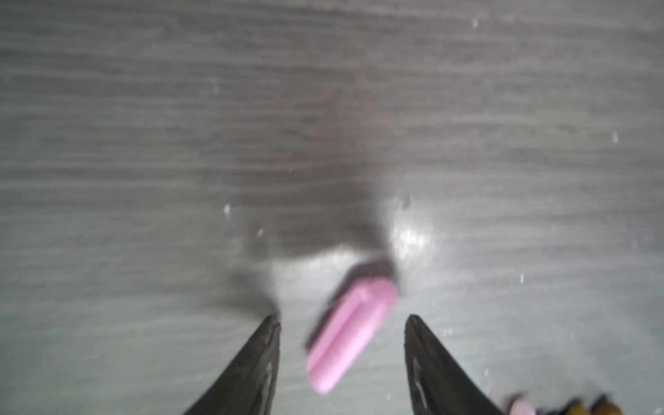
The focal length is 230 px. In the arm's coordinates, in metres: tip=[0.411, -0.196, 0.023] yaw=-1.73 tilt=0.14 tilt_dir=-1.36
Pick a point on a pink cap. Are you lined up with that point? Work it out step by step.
Pink cap: pixel (367, 303)
Spot straight below the gripper: (338, 332)
Gap right in the picture ≈ 0.011 m
Gap up in the picture ≈ 0.015 m
Picture right, in the arm's axes = (cos(yaw), sin(yaw)) = (cos(-1.73), sin(-1.73)) = (-0.159, -0.987)
Picture up, in the arm's axes = (-sin(yaw), cos(yaw)) = (0.987, -0.159)
Move = gap right × picture right + gap up × picture up = 0.011 × (-0.159, -0.987) + 0.015 × (0.987, -0.159) = (0.013, -0.013) m
Target = tip + move = (0.411, -0.196) + (0.013, -0.013) = (0.424, -0.209) m
Length of the move = √(0.013² + (-0.013)²) = 0.018 m
Lined up (within 0.02 m)? 0.018 < 0.02, so yes
